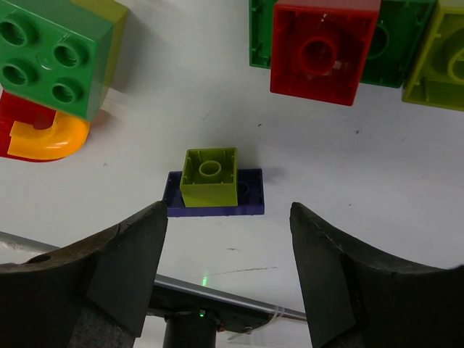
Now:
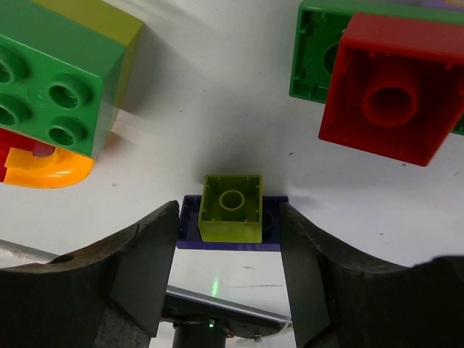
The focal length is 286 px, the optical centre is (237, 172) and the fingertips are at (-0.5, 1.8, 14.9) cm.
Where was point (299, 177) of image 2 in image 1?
[269, 149]
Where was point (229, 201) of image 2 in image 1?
[208, 169]
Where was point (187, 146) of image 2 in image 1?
[169, 122]
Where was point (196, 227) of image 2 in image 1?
[180, 197]
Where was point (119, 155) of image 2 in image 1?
[109, 133]
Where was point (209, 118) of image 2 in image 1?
[186, 94]
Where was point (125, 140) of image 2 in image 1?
[114, 118]
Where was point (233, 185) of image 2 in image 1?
[211, 156]
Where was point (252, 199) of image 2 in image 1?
[229, 169]
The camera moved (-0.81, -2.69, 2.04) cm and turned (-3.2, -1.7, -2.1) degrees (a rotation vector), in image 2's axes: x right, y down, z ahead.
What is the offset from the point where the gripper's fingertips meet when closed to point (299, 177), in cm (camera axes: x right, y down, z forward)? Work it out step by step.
Match in image 1: (269, 149)
Lens distortion: small
Without the rotation = (269, 149) rotated by (3.2, 1.7, 2.1) degrees = (279, 134)
Disparity in y = 134 − 177 = -43 px
Pixels from centre = 134 − 172 = -38 px
Depth = (focal length × move down − pixels from centre × move ahead) ÷ disparity = (286 × (-2.69) − (-38) × 2.04) ÷ (-43) = (-769.34 − (-77.52)) ÷ (-43) = -691.82 ÷ (-43) = 16.1 cm
Right of the camera = (x − centre x) × depth ÷ focal length = (299 − 237) × 16.1 ÷ 286 = 3.5 cm
Down from the camera = (y − centre y) × depth ÷ focal length = (177 − 172) × 16.1 ÷ 286 = 0.3 cm
Offset = (right, down, depth) − fingertips = (3.5, 0.3, 16.1) − (-0.5, 1.8, 14.9) = (4.0, -1.5, 1.2) cm
Between the fingers? no
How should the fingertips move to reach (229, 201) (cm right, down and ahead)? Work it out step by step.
Match in image 1: (208, 169)
Lens distortion: small
Without the rotation = (208, 169) rotated by (3.2, 1.7, 2.1) degrees = (217, 152)
Disparity in y = 152 − 201 = -49 px
Pixels from centre = 152 − 172 = -20 px
Depth = (focal length × move down − pixels from centre × move ahead) ÷ disparity = (286 × (-2.69) − (-20) × 2.04) ÷ (-49) = (-769.34 − (-40.8)) ÷ (-49) = -728.54 ÷ (-49) = 14.9 cm
Right of the camera = (x − centre x) × depth ÷ focal length = (229 − 237) × 14.9 ÷ 286 = -0.4 cm
Down from the camera = (y − centre y) × depth ÷ focal length = (201 − 172) × 14.9 ÷ 286 = 1.5 cm
Offset = (right, down, depth) − fingertips = (-0.4, 1.5, 14.9) − (-0.5, 1.8, 14.9) = (0.1, -0.3, 0.0) cm
Between the fingers? yes
